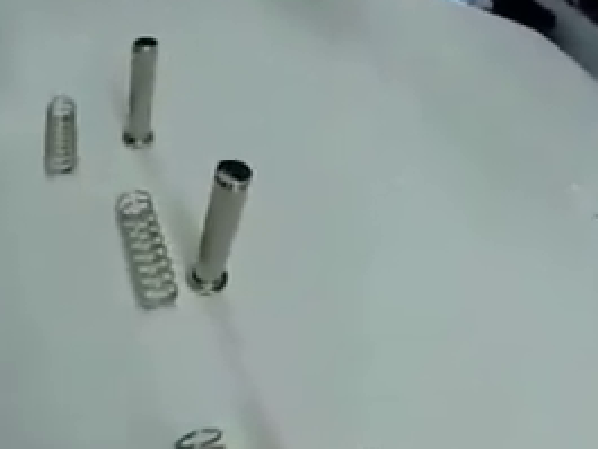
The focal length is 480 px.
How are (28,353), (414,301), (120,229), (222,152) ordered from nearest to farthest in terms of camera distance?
(28,353) < (120,229) < (414,301) < (222,152)

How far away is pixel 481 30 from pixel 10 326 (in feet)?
2.507

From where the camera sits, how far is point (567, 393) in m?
0.210

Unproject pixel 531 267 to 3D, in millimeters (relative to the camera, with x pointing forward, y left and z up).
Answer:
(269, -144, -18)

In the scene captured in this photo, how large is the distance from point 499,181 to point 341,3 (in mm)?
306

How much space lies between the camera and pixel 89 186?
204mm

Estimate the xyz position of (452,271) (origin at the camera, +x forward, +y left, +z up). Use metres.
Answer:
(0.238, -0.080, -0.021)

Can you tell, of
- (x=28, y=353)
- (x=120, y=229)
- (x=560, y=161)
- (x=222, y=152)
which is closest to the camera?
(x=28, y=353)

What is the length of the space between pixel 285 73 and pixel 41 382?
10.56 inches

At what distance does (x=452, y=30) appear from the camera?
1.981 ft

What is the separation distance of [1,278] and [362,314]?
147 millimetres

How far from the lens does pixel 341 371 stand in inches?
6.89

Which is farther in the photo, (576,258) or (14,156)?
(576,258)

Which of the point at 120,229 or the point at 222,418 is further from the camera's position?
the point at 120,229

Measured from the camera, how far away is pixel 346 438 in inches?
6.15

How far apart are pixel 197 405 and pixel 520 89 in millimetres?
544

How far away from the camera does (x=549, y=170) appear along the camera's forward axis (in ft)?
1.262

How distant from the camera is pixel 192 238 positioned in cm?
19.9

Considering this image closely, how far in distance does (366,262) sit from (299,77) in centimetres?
17.1

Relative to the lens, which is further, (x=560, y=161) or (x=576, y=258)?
(x=560, y=161)

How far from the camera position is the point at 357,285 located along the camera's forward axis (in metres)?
0.209

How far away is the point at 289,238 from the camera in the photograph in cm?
21.6

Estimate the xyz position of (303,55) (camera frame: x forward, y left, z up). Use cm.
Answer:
(36.9, -0.9, 13.6)
